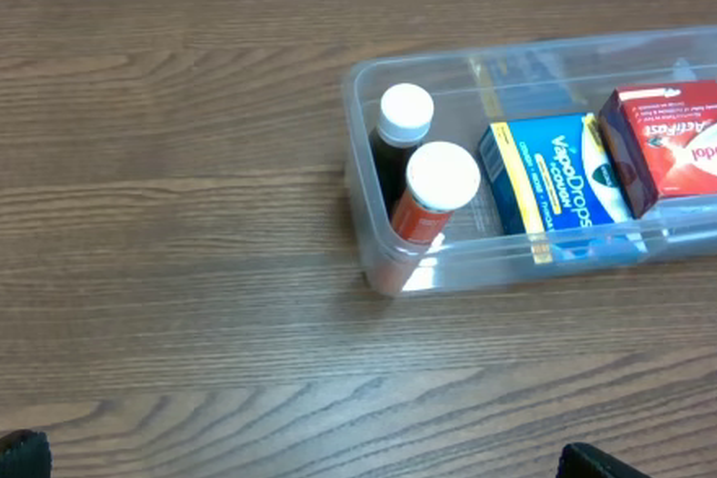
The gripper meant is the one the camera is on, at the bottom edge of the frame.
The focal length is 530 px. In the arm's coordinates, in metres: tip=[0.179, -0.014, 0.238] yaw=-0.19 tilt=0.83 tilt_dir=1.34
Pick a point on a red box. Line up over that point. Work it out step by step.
Red box: pixel (686, 167)
Where the gripper would land: (278, 476)
Gap right in the image ≈ 0.254 m
Gap up in the image ≈ 0.184 m
Image right, in the arm's axes = (cos(yaw), sin(yaw)) = (cos(-0.19), sin(-0.19)) = (0.982, -0.189)
Image up, in the arm's axes = (-sin(yaw), cos(yaw)) = (0.189, 0.982)
Move = gap right · image right + gap up · image up = 0.254 · (0.982, -0.189) + 0.184 · (0.189, 0.982) = (0.284, 0.133) m
Target = tip + move = (0.179, -0.014) + (0.284, 0.133) = (0.463, 0.119) m
Distance to move = √(0.284² + 0.133²) = 0.314 m
Lined up before the move (within 0.02 m)? 0.314 ≥ 0.02, so no
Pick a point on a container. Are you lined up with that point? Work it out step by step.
Container: pixel (549, 77)
Where the gripper would land: (278, 476)
Gap right in the image ≈ 0.176 m
Gap up in the image ≈ 0.252 m
Image right, in the arm's axes = (cos(yaw), sin(yaw)) = (cos(-0.19), sin(-0.19)) = (0.982, -0.189)
Image up, in the arm's axes = (-sin(yaw), cos(yaw)) = (0.189, 0.982)
Move = gap right · image right + gap up · image up = 0.176 · (0.982, -0.189) + 0.252 · (0.189, 0.982) = (0.220, 0.214) m
Target = tip + move = (0.179, -0.014) + (0.220, 0.214) = (0.399, 0.200) m
Distance to move = √(0.220² + 0.214²) = 0.307 m
Lined up (within 0.02 m)? 0.307 ≥ 0.02, so no
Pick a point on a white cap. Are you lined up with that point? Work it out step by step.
White cap: pixel (445, 177)
Where the gripper would land: (278, 476)
Gap right in the image ≈ 0.073 m
Gap up in the image ≈ 0.129 m
Image right, in the arm's axes = (cos(yaw), sin(yaw)) = (cos(-0.19), sin(-0.19)) = (0.982, -0.189)
Image up, in the arm's axes = (-sin(yaw), cos(yaw)) = (0.189, 0.982)
Move = gap right · image right + gap up · image up = 0.073 · (0.982, -0.189) + 0.129 · (0.189, 0.982) = (0.096, 0.113) m
Target = tip + move = (0.179, -0.014) + (0.096, 0.113) = (0.275, 0.099) m
Distance to move = √(0.096² + 0.113²) = 0.148 m
Lined up (within 0.02 m)? 0.148 ≥ 0.02, so no
